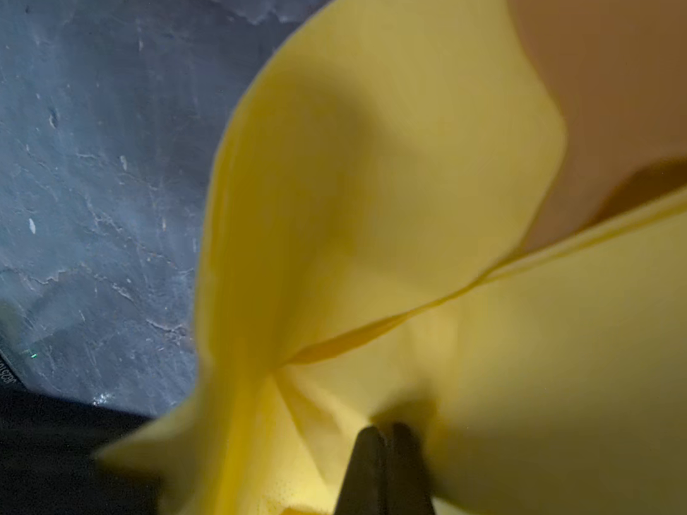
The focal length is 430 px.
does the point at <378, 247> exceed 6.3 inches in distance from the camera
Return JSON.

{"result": false}

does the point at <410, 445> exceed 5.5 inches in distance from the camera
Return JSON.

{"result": false}

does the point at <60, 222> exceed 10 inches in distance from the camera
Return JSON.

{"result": false}

